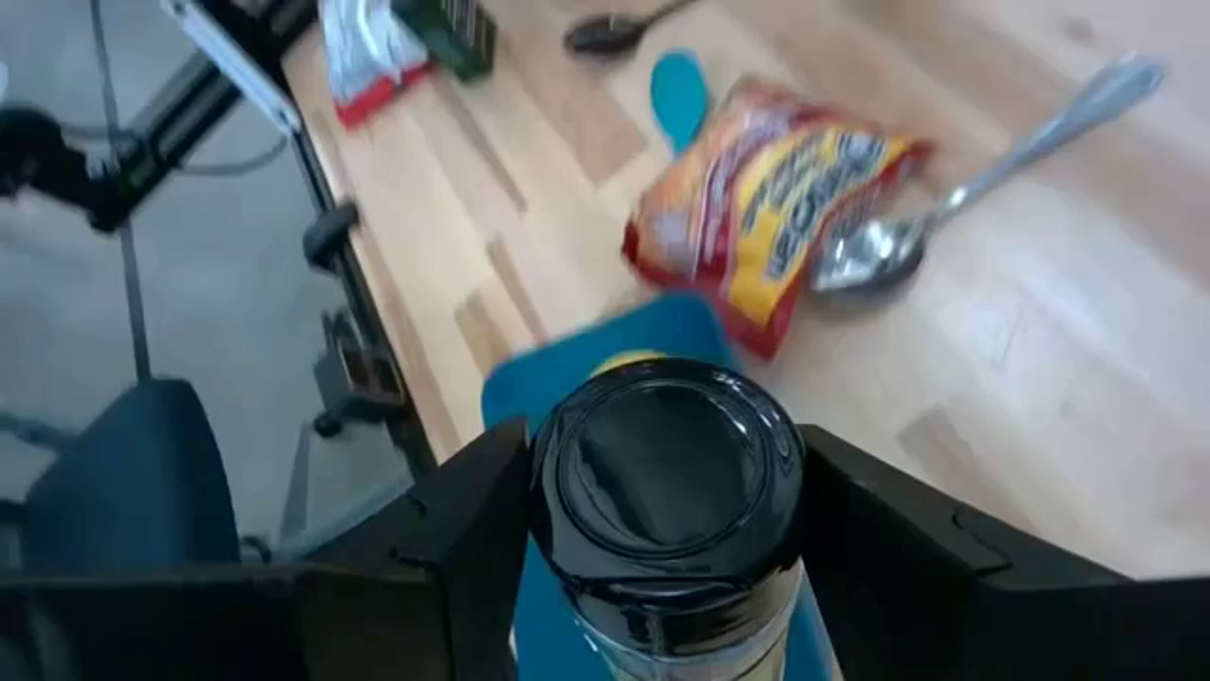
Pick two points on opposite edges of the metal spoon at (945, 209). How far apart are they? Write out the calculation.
Physical size ~ 18.2 cm
Opposite edges: (813, 290), (1162, 77)
Size in pixels = sqrt((1162 - 813)**2 + (290 - 77)**2) = 409 px
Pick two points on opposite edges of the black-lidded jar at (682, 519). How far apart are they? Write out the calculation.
Physical size ~ 3.8 cm
Opposite edges: (532, 519), (796, 519)
Size in pixels = 796 - 532 = 264 px
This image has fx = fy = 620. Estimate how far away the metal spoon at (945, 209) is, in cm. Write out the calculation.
Depth = focal length * physical size / size in pixels = 620 * 18.2 / 409 = 27.6 cm
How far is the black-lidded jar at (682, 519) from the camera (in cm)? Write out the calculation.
Depth = focal length * physical size / size in pixels = 620 * 3.8 / 264 = 8.9 cm
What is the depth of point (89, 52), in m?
2.960
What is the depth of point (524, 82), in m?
0.461
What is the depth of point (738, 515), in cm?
8.6
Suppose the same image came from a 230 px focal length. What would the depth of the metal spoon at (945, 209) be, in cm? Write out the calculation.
Depth = focal length * physical size / size in pixels = 230 * 18.2 / 409 = 10.2 cm
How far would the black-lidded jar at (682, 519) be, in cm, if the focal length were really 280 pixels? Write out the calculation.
Depth = focal length * physical size / size in pixels = 280 * 3.8 / 264 = 4.0 cm
